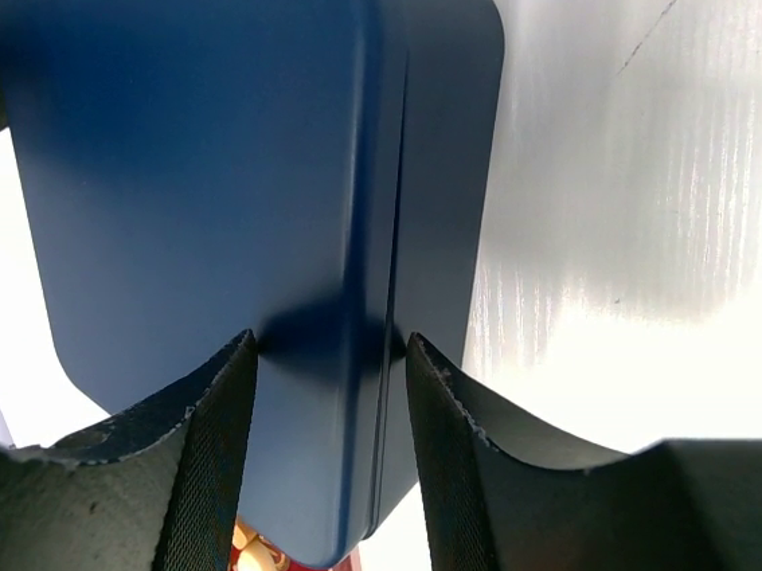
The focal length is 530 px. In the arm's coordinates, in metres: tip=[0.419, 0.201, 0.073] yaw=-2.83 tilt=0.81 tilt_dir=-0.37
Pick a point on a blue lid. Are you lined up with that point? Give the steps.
Blue lid: at (206, 106)
Spot straight below the gripper: (330, 345)
Error right in the picture ≈ -0.031 m
Error up in the picture ≈ 0.065 m
Picture right, in the arm's axes = (cos(yaw), sin(yaw)) = (cos(-2.83), sin(-2.83)) = (-0.952, -0.307)
Picture up, in the arm's axes = (-sin(yaw), cos(yaw)) = (0.307, -0.952)
Move = error right * picture right + error up * picture up = -0.031 * (-0.952, -0.307) + 0.065 * (0.307, -0.952) = (0.049, -0.052) m
Goal = tip + move = (0.419, 0.201) + (0.049, -0.052) = (0.468, 0.149) m
Length of the move = sqrt(0.049^2 + (-0.052)^2) = 0.071 m
Lined up (within 0.02 m)? 0.071 >= 0.02, so no
